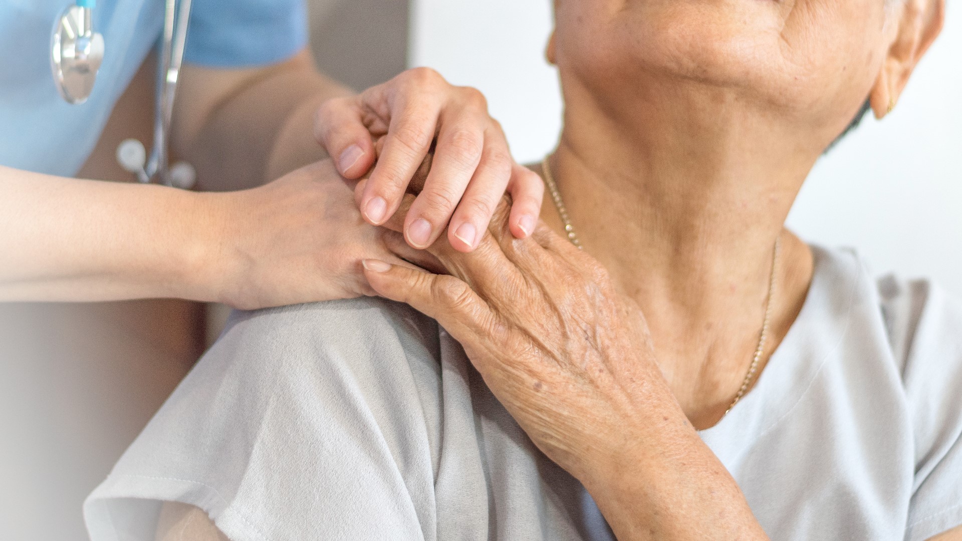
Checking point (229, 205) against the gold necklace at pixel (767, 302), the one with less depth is point (229, 205).
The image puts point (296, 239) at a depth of 352 mm.
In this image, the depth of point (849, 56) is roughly 373 mm.
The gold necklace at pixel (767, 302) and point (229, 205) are 237 mm apart.
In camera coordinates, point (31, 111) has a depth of 409 mm.
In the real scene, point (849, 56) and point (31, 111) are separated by 329 mm, point to point.
